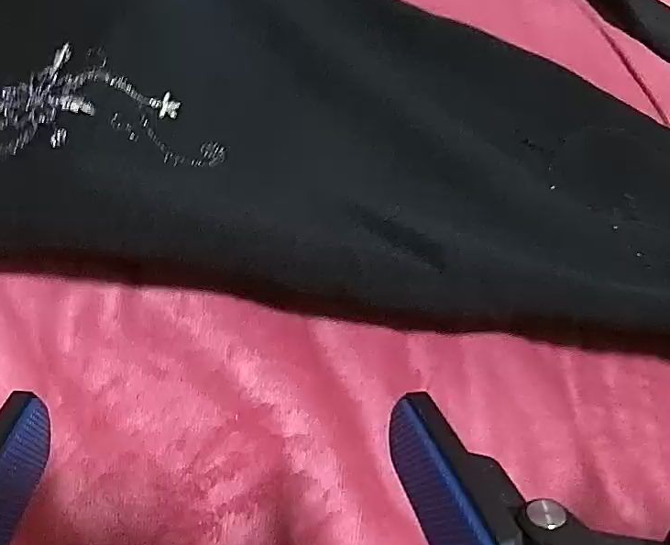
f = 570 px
**Please report the distance between the lens and the spot at pixel (58,484). Use cm.**
18.1

**What is the distance between the camera and the spot at pixel (526,15)? Use cm.**
41.7

**What's the camera's distance to the spot at pixel (578,278)? Use cm.**
27.2

**From this vantage point, how far off is the spot at pixel (576,195)? Use cm.**
31.6

**From the camera, how far is the spot at pixel (612,53)? Use cm.**
42.9

**Is the spot at pixel (542,92) less than 66 cm from the camera?**
Yep

**If I'm looking through this camera, how far away is the spot at pixel (510,18)? Use cm.**
40.4

**What is the true 3D distance from the spot at pixel (526,15) to the spot at pixel (58,484)? Use cm.**
45.7

